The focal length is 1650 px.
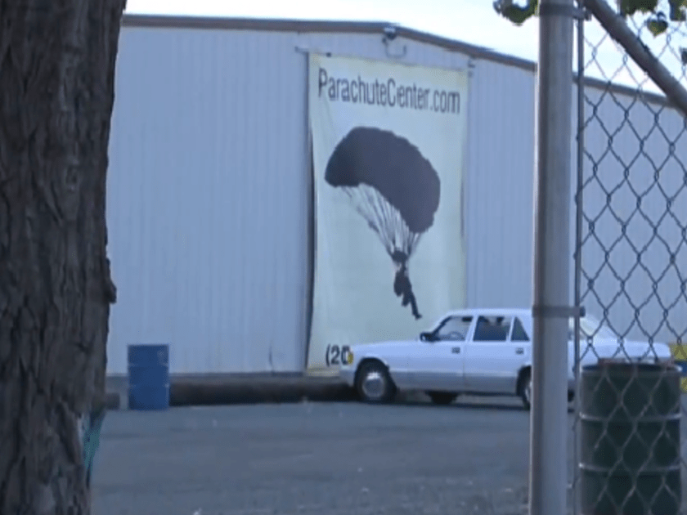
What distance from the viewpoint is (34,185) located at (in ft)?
8.31

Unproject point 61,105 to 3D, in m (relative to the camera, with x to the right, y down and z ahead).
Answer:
(-0.44, -0.24, 2.56)

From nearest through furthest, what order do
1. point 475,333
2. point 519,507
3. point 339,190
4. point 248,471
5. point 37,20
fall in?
point 37,20, point 519,507, point 248,471, point 475,333, point 339,190

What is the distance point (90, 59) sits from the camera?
8.53 feet

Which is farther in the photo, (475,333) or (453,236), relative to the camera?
(453,236)

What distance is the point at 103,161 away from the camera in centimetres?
268

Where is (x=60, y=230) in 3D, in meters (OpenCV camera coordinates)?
(-0.44, -0.04, 2.57)

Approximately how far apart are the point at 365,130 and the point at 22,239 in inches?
1160

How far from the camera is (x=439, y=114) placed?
1294 inches

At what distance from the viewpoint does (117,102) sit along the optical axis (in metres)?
29.3

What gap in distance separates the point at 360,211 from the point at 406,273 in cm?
160

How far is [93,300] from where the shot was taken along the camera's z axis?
2641mm

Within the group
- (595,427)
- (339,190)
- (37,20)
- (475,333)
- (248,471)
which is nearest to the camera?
(37,20)

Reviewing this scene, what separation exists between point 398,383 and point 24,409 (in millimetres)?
24279

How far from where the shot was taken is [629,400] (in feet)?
25.8

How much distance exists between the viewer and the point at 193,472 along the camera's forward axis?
1526 cm

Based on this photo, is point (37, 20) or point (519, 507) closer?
point (37, 20)

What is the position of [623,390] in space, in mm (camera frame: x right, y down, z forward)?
(1041, 494, 6143)

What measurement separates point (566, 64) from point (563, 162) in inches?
8.2

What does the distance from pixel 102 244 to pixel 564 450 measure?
3.83ft

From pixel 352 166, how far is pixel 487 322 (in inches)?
264

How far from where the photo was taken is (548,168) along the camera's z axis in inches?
132
